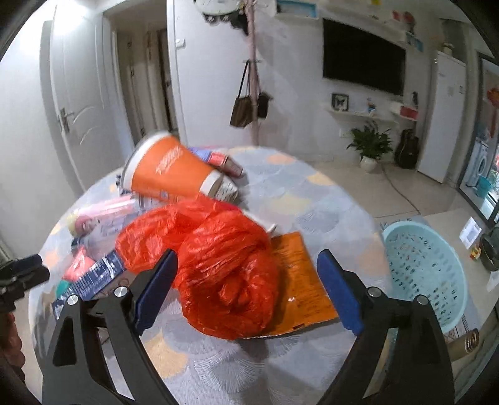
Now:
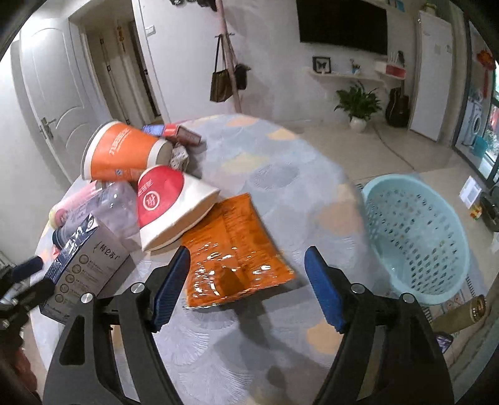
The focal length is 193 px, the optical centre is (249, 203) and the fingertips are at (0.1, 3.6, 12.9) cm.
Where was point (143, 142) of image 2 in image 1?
[198, 169]
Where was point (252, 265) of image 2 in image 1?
[305, 302]
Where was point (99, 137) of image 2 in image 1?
[145, 151]
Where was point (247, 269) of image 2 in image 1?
[301, 305]
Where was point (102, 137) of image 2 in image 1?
[148, 151]
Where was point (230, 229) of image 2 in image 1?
[285, 266]
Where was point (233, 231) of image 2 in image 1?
[289, 269]
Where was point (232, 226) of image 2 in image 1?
[288, 263]
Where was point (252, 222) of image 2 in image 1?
[305, 262]
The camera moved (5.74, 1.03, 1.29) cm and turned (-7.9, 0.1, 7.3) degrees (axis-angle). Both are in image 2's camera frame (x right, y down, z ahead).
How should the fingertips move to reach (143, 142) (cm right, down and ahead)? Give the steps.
Match in image 1: (198, 169)
Lens distortion: too large to triangulate
Depth by eye ≈ 19.2 cm
Right of the camera ≈ -12.3 cm
Down from the camera ≈ -7.1 cm
Offset = (right, down, depth) - fingertips = (-12.3, -7.1, 19.2) - (0.1, 3.6, 12.9) = (-12.4, -10.7, 6.3) cm
Between the fingers? no
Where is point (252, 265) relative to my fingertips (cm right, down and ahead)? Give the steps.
Match in image 1: (305, 302)
Lens distortion: too large to triangulate
Depth by eye ≈ 14.2 cm
Right of the camera ≈ 0.2 cm
Down from the camera ≈ 4.8 cm
Offset = (right, down, depth) - fingertips = (0.2, 4.8, 14.2) - (0.1, 3.6, 12.9) = (0.1, 1.2, 1.3) cm
Between the fingers? maybe
